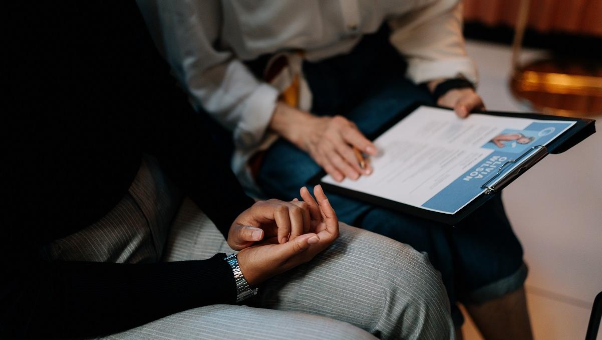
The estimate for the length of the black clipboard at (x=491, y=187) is 31 centimeters.
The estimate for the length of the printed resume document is 30 centimeters.
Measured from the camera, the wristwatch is 81 centimeters away.
